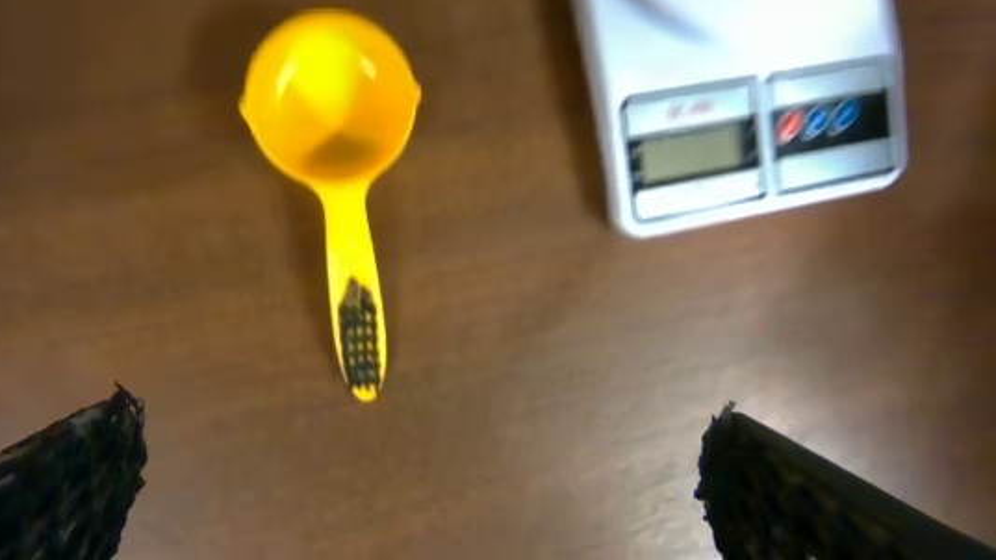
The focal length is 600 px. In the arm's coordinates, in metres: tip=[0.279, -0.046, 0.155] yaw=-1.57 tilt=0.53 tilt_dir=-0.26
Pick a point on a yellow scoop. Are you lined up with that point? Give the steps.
Yellow scoop: pixel (336, 115)
Spot straight below the gripper: (373, 328)
Error right in the picture ≈ -0.016 m
Error up in the picture ≈ 0.090 m
Picture right, in the arm's axes = (cos(yaw), sin(yaw)) = (cos(-1.57), sin(-1.57)) = (0.001, -1.000)
Picture up, in the arm's axes = (-sin(yaw), cos(yaw)) = (1.000, 0.001)
Move = error right · picture right + error up · picture up = -0.016 · (0.001, -1.000) + 0.090 · (1.000, 0.001) = (0.090, 0.016) m
Target = tip + move = (0.279, -0.046) + (0.090, 0.016) = (0.369, -0.030) m
Length of the move = √(0.090² + 0.016²) = 0.091 m
Lined up (within 0.02 m)? 0.091 ≥ 0.02, so no
